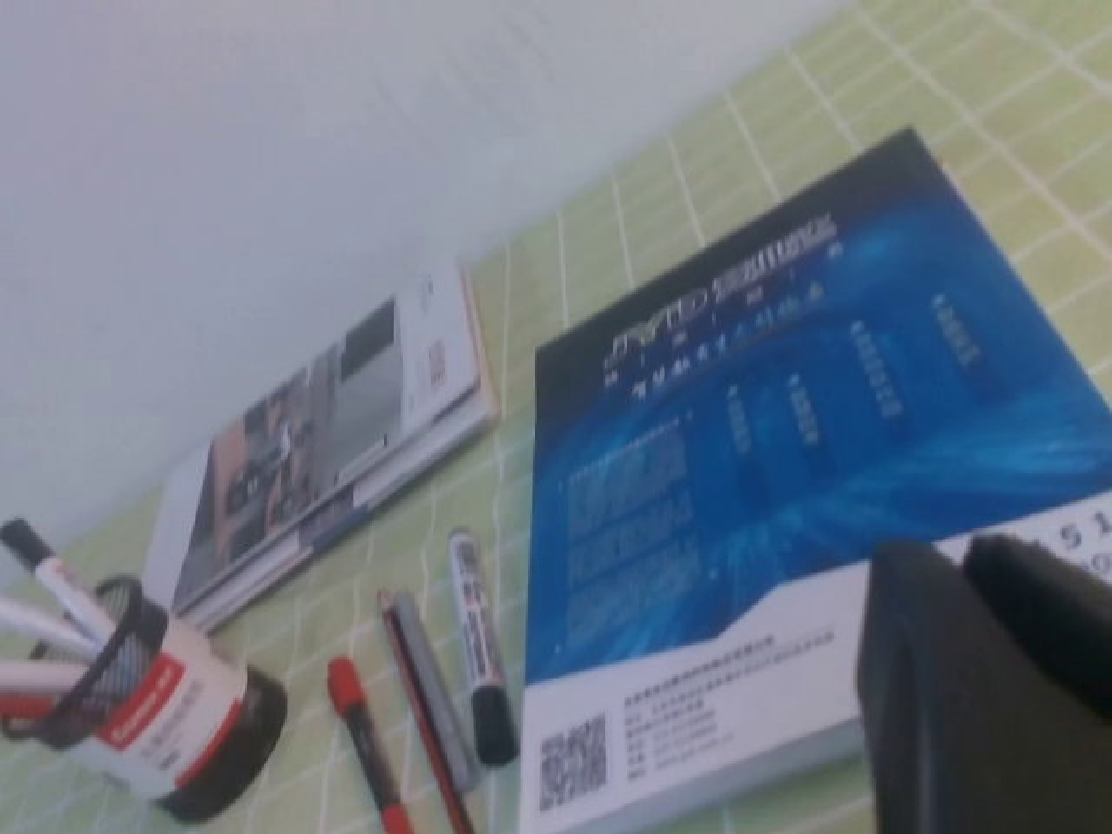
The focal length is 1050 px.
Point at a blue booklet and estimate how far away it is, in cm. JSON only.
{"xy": [781, 435], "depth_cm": 37.7}
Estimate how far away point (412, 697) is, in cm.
45.0
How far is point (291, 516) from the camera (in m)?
0.61
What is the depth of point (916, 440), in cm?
33.4
